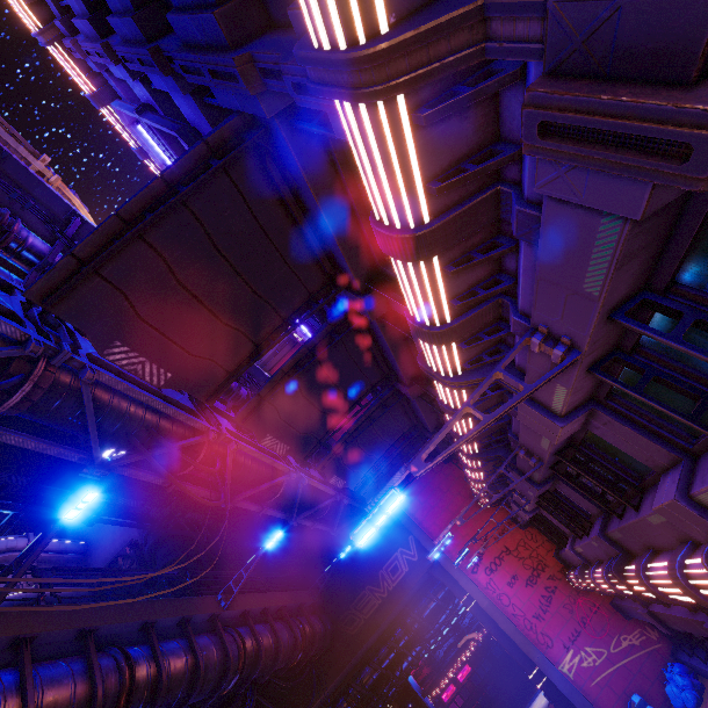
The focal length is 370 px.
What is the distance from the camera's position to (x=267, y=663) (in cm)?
1443

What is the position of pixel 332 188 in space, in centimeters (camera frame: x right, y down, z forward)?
(-38, -285, 640)

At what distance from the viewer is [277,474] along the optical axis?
15031 millimetres

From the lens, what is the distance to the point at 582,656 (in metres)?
15.2

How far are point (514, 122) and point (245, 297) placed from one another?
570 centimetres

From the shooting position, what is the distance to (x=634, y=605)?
13.0m

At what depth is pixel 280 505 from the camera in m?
17.3

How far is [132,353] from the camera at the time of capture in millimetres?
6526

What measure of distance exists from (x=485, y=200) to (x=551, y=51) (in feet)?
5.82

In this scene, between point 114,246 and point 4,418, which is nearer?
point 114,246

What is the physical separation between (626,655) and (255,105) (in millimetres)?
21867

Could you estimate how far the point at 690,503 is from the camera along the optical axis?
4880 mm

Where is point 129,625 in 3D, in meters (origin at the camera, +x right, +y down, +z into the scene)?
(-6.18, 7.44, 10.08)

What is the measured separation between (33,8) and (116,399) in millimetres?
10960

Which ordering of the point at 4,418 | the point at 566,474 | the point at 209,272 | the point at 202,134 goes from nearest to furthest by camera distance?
the point at 209,272, the point at 202,134, the point at 566,474, the point at 4,418

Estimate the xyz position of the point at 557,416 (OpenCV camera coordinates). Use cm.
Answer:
(321, 98, 591)

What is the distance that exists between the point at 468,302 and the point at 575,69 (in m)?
3.00

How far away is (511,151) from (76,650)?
13.9 metres

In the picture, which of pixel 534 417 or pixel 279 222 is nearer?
pixel 534 417

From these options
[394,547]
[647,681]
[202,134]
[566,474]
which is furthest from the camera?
[394,547]

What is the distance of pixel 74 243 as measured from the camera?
9206 millimetres

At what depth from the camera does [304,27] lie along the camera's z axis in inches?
130

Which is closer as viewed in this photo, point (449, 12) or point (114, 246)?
point (449, 12)
